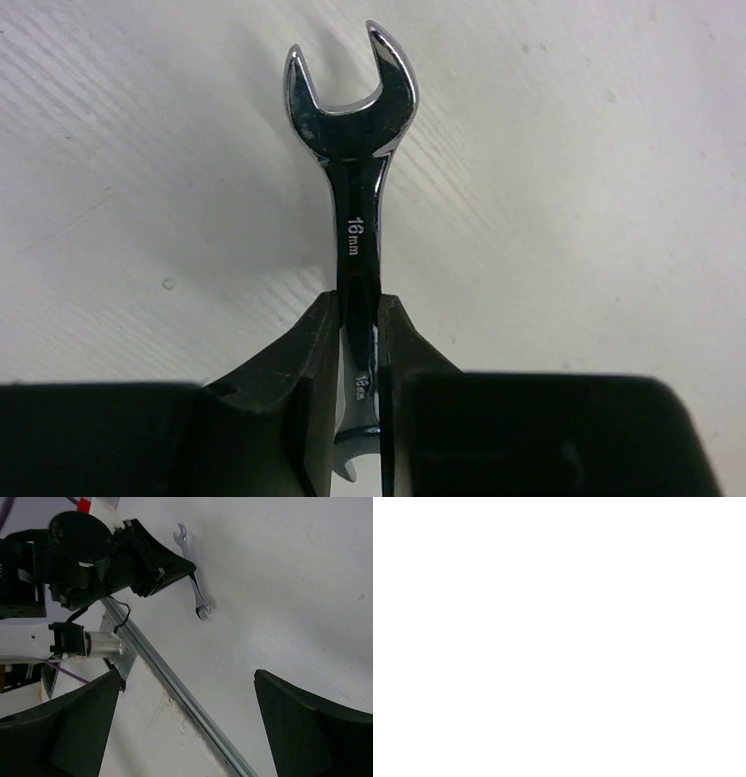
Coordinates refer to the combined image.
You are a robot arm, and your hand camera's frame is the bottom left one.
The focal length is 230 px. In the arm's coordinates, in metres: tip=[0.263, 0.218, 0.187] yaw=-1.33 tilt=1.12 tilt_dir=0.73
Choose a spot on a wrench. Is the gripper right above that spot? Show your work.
Wrench: pixel (192, 578)
Going straight down, the gripper lands at: (295, 664)
Error right in the image: about -0.161 m
Error up in the image: about 0.148 m
Image right, in the arm's axes = (cos(yaw), sin(yaw)) = (cos(-1.33), sin(-1.33)) = (0.238, -0.971)
Image up, in the arm's axes = (-sin(yaw), cos(yaw)) = (0.971, 0.238)
Move = error right * image right + error up * image up = -0.161 * (0.238, -0.971) + 0.148 * (0.971, 0.238) = (0.105, 0.192) m
Target = tip + move = (0.263, 0.218) + (0.105, 0.192) = (0.368, 0.410) m
Length of the move = sqrt(0.105^2 + 0.192^2) = 0.219 m
Lined up (within 0.02 m)? 0.219 >= 0.02, so no
